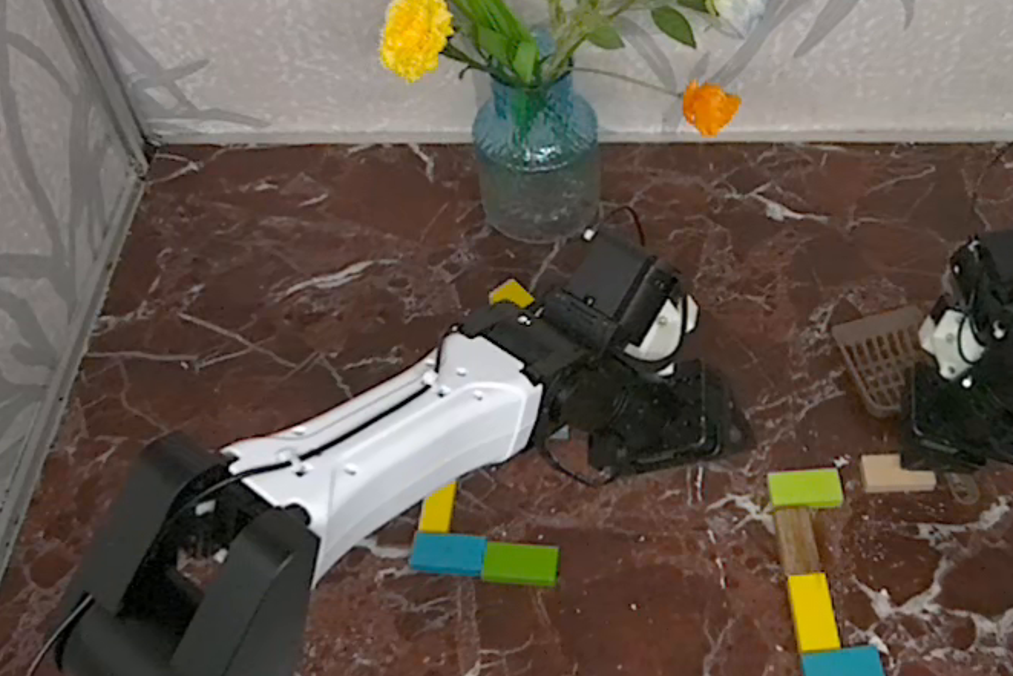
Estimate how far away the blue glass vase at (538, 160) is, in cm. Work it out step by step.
Endpoints: (477, 160), (599, 160)
Physical span ≈ 11.7 cm
Span in the image = 599 − 477 = 122 px
Focal length ≈ 1130 px
Distance from the camera = focal length × physical span ÷ span in the image = 1130 × 11.7 ÷ 122 = 108.4 cm
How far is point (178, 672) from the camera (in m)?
0.467
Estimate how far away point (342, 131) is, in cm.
127.7
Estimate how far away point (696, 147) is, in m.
1.239
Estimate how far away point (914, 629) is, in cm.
89.4
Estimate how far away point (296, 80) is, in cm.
121.8
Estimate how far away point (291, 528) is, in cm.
47.7
